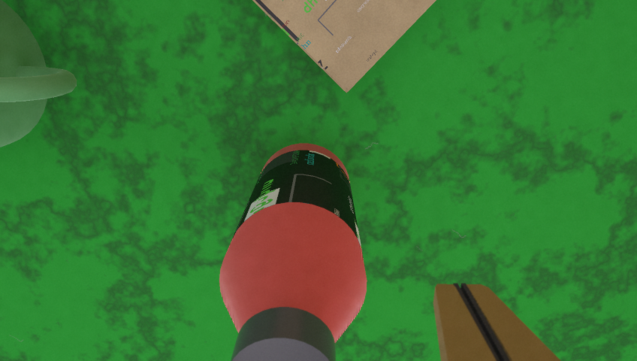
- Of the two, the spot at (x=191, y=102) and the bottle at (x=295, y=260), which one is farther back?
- The spot at (x=191, y=102) is the more distant one.
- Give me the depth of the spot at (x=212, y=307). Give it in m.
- That's 0.286m.
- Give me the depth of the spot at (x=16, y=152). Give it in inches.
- I'd estimate 9.9in.
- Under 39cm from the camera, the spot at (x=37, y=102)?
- Yes.
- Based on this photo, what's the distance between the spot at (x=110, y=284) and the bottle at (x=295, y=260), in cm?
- Approximately 20.1cm.
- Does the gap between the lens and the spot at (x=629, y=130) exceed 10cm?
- Yes.
